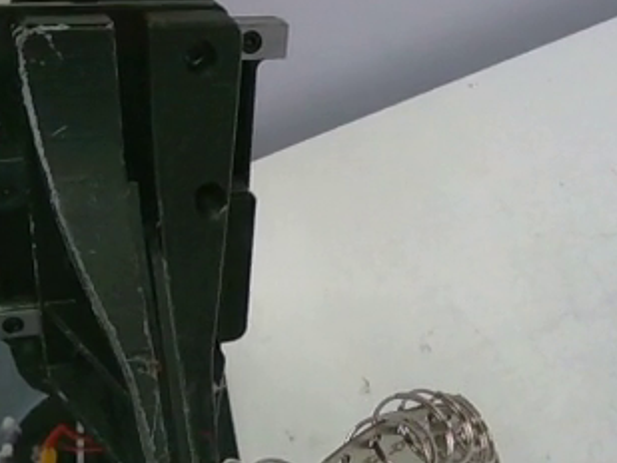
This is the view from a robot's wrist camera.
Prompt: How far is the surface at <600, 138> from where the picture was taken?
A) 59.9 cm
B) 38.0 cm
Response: A

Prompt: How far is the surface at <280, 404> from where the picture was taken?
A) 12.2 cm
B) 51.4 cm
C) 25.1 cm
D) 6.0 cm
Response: B

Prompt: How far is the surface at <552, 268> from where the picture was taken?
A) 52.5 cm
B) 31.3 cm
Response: A

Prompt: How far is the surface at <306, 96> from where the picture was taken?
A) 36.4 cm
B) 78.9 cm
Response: B

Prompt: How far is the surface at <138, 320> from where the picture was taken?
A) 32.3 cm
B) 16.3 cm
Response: B

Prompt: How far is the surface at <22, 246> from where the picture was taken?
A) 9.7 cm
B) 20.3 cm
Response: B

